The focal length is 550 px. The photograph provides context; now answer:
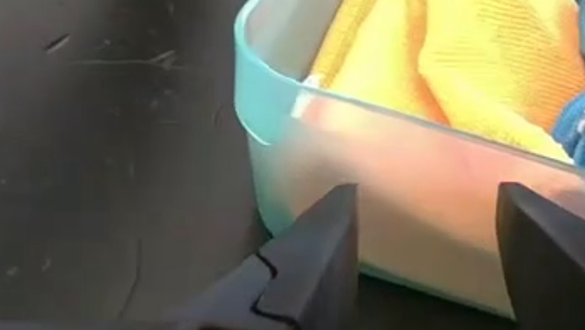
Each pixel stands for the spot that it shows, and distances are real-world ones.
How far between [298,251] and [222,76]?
14.0 cm

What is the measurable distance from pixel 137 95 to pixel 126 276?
0.07m

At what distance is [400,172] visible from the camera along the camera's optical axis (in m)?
0.12

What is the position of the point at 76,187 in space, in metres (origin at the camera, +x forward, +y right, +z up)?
(0.169, -0.061, -0.006)

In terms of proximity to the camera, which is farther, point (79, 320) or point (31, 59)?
point (31, 59)

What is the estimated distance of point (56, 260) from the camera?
0.15 m

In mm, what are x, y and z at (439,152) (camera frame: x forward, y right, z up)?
(113, 31, 3)

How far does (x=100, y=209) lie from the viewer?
0.541 feet

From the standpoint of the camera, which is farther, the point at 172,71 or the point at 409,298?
the point at 172,71

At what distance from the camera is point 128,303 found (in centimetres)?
14.8

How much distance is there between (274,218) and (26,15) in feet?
0.44

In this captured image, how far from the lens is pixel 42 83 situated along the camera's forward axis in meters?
0.20

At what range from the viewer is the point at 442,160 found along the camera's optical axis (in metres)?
0.11

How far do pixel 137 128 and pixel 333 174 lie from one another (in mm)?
84

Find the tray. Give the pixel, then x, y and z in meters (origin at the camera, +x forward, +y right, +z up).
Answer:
(394, 212), at (0.130, 0.025, -0.011)

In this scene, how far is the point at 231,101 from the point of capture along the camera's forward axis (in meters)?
0.20

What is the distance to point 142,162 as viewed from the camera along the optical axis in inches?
6.97

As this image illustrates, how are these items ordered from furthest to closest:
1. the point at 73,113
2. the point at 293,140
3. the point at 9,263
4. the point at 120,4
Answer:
the point at 120,4, the point at 73,113, the point at 9,263, the point at 293,140
